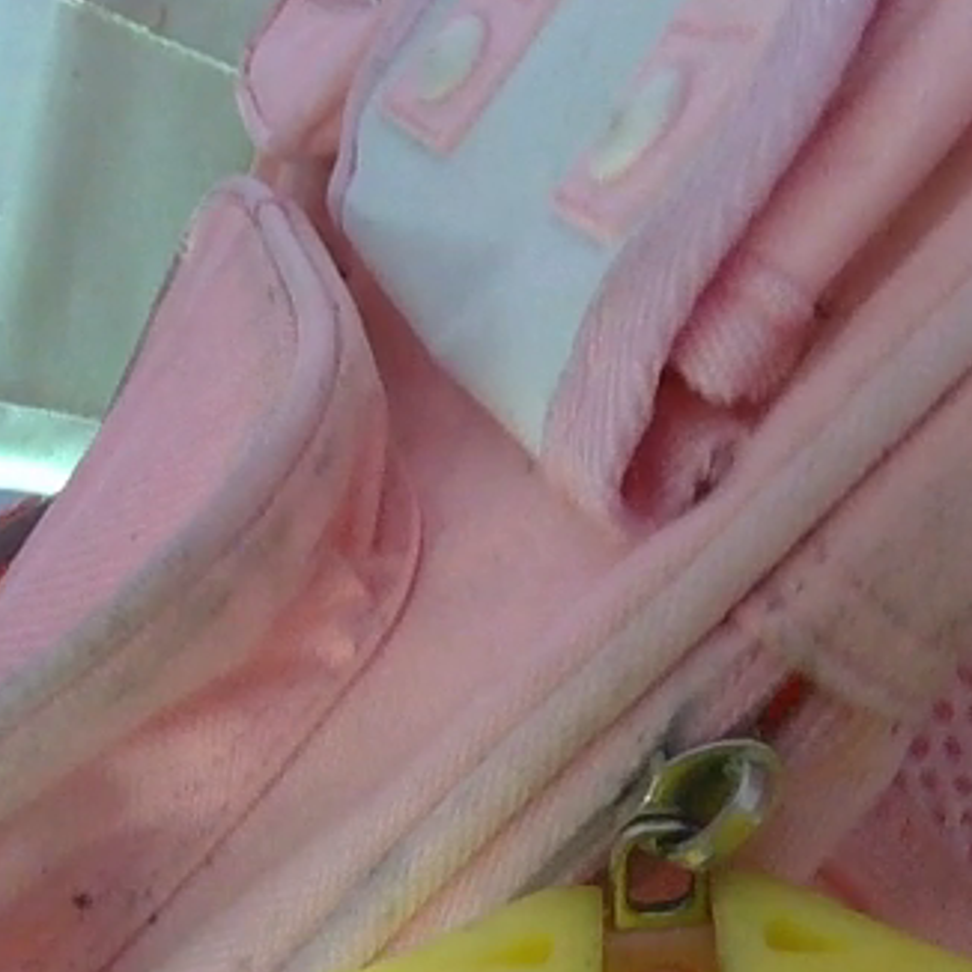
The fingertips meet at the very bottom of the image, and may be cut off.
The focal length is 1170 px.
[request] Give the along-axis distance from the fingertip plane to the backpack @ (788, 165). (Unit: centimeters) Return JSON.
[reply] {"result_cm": 4.0}
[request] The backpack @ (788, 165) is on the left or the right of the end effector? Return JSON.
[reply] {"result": "right"}
